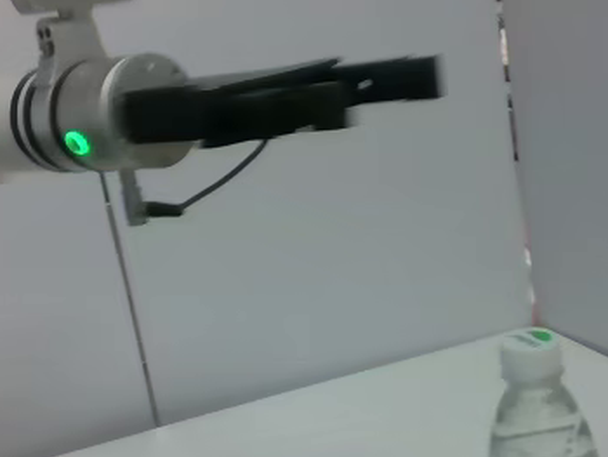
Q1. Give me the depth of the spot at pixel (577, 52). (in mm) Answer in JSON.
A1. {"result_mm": 927}

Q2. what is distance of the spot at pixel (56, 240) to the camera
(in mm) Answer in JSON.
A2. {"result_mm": 939}

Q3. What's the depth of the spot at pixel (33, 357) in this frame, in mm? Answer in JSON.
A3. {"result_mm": 948}

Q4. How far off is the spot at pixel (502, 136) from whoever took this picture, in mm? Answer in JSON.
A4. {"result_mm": 1055}

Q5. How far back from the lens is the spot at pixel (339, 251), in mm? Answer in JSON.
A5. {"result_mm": 1022}

